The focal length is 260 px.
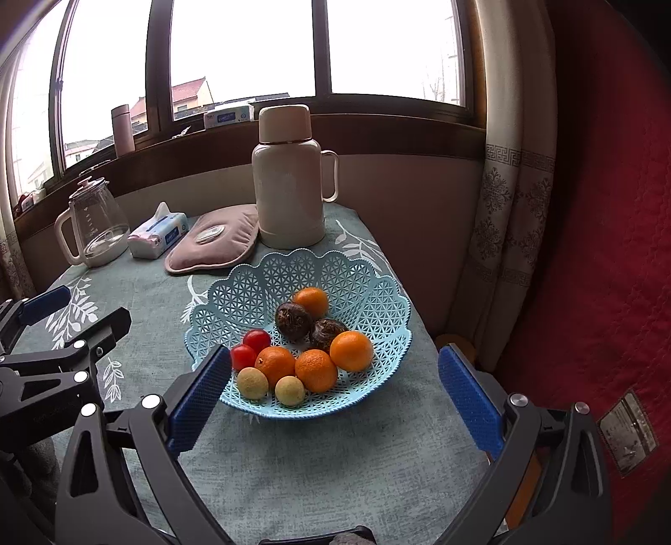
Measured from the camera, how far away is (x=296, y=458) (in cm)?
16.7

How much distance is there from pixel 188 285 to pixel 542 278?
1.000 metres

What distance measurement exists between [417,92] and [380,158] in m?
0.320

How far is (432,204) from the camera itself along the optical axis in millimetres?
768

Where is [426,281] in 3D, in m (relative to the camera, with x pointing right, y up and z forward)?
(0.355, -0.024, 0.930)

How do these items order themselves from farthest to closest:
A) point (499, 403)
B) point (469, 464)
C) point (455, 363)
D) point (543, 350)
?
point (543, 350)
point (469, 464)
point (455, 363)
point (499, 403)

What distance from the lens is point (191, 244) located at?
0.417 m

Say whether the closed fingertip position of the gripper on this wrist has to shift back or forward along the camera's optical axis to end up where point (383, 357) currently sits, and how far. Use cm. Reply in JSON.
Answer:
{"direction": "forward", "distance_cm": 9.4}

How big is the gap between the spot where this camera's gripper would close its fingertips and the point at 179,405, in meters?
0.082

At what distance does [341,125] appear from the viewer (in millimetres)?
601

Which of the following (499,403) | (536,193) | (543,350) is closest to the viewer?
(499,403)

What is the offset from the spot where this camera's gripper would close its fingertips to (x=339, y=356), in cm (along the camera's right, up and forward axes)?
(0.4, -3.3, 8.4)

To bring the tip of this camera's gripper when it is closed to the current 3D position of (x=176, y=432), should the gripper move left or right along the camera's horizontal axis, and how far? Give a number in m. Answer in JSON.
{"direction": "left", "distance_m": 0.049}

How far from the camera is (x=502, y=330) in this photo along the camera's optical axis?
31.88 inches

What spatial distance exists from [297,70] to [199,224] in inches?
22.24

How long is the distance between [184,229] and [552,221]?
1.070 m

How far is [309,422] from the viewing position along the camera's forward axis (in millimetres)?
198

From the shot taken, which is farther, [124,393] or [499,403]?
[124,393]

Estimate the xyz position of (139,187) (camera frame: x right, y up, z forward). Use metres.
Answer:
(-0.562, 0.255, 0.566)

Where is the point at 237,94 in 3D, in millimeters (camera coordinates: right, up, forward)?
(-297, 564, 619)

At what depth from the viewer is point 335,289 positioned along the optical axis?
1.040 feet

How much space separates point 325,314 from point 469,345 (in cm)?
89.6

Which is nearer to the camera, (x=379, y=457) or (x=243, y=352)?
(x=379, y=457)

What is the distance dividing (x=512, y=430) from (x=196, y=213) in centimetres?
77.4

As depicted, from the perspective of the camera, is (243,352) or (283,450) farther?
(243,352)

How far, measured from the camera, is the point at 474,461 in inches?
5.68

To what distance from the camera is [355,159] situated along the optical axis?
2.156ft
